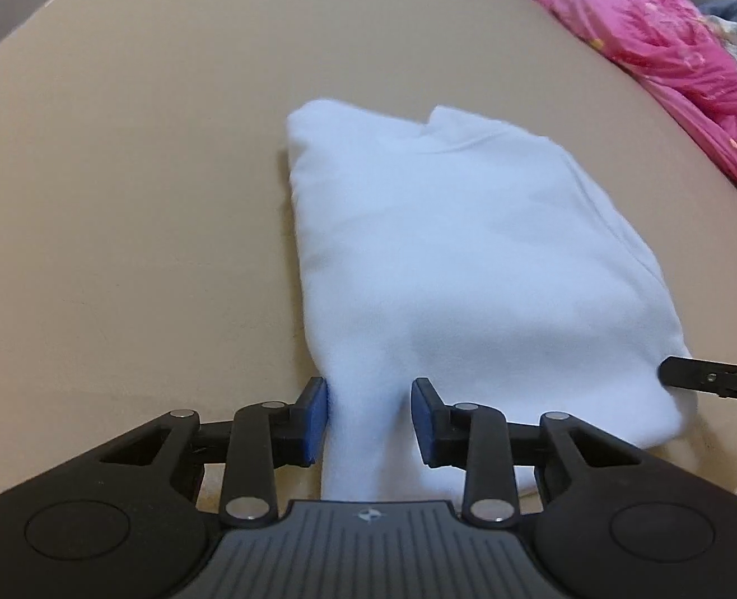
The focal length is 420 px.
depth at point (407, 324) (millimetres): 162
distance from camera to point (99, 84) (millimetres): 276
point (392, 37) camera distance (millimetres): 464
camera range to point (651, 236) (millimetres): 366
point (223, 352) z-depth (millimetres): 189
